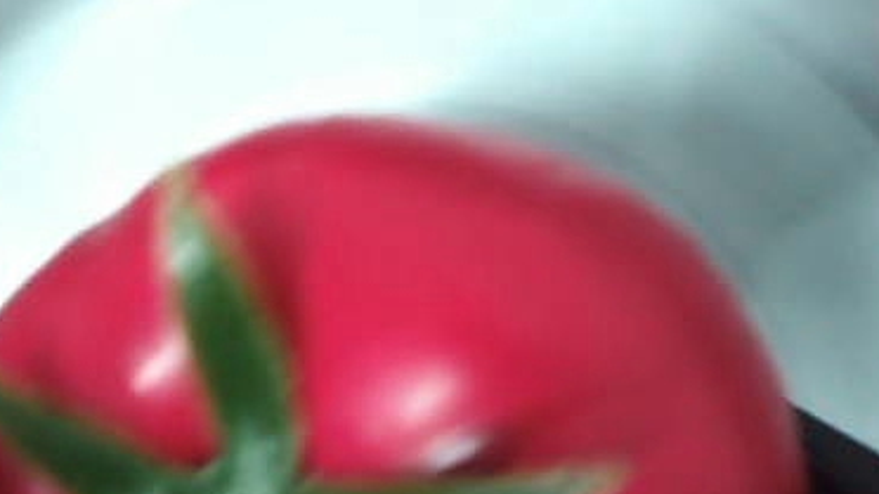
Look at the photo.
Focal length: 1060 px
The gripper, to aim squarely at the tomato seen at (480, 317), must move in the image up.
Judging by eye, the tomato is seventy-five millimetres from the camera.
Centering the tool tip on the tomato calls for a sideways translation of seven millimetres right.
